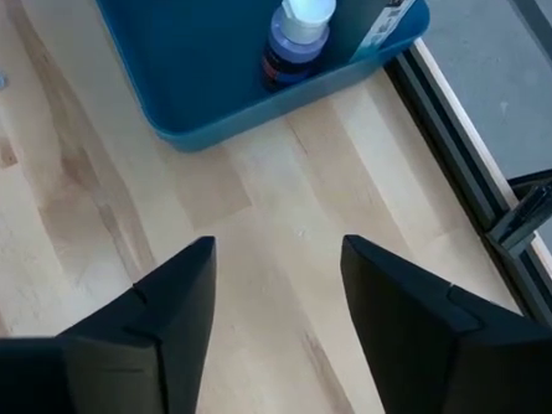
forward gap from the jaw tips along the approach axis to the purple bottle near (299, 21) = 0.125 meters.
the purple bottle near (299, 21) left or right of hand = Right.
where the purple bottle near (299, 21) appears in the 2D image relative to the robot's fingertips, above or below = Above.
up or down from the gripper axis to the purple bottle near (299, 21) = Up.
